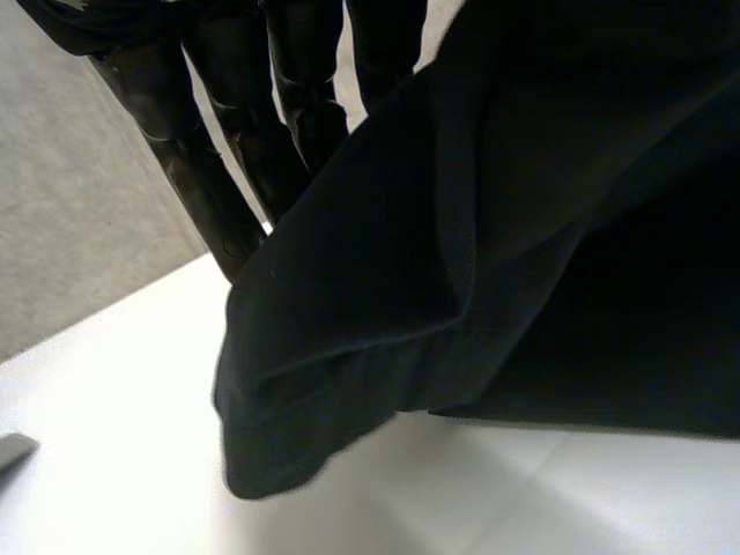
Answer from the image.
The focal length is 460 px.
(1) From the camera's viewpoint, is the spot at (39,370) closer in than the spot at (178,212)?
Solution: Yes
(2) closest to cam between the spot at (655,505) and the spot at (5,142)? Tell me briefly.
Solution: Looks like the spot at (655,505).
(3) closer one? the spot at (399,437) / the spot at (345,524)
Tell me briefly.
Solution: The spot at (345,524) is closest.
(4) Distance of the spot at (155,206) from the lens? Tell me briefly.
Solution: Around 56.7 cm.
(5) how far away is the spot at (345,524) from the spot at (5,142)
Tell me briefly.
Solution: Around 54.4 cm.
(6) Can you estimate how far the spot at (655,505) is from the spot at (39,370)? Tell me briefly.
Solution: The distance is about 49.3 cm.
